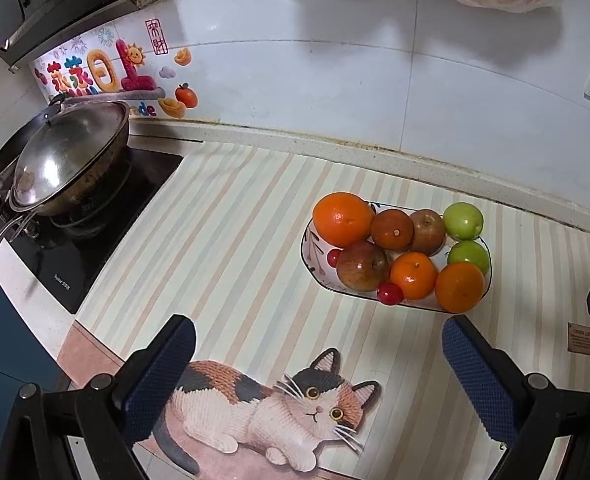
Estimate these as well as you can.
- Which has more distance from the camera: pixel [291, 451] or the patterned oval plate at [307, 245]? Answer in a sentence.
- In this photo, of the patterned oval plate at [307, 245] and pixel [291, 451], the more distant one is the patterned oval plate at [307, 245].
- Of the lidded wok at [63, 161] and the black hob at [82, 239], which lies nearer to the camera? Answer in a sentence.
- When the lidded wok at [63, 161] and the black hob at [82, 239] are compared by distance to the camera, the closer is the lidded wok.
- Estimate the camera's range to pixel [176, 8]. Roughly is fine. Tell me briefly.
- Along the camera's viewing axis, pixel [176, 8] is 37 cm out.
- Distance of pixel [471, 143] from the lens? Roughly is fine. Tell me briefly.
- Pixel [471, 143] lies at roughly 39 cm from the camera.
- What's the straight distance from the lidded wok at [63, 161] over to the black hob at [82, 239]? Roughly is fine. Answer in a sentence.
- The lidded wok at [63, 161] and the black hob at [82, 239] sit about 18 cm from each other.
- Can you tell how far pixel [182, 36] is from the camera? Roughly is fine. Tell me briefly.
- Pixel [182, 36] is at a depth of 42 cm.
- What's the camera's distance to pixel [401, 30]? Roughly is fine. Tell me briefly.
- Pixel [401, 30] is at a depth of 30 cm.
